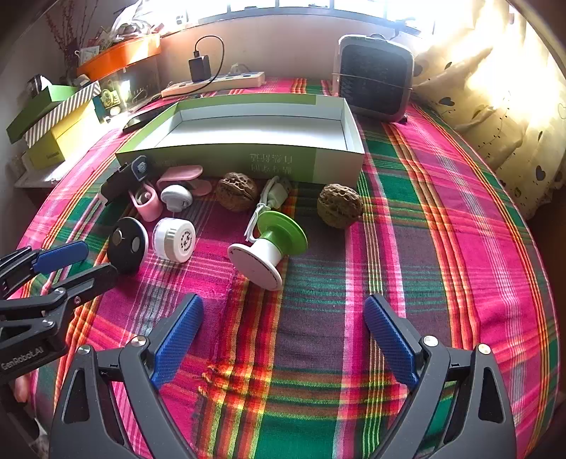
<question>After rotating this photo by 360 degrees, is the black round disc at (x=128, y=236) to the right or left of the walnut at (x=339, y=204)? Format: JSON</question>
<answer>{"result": "left"}</answer>
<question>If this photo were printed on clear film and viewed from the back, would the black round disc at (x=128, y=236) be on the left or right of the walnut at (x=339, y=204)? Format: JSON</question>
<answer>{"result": "right"}</answer>
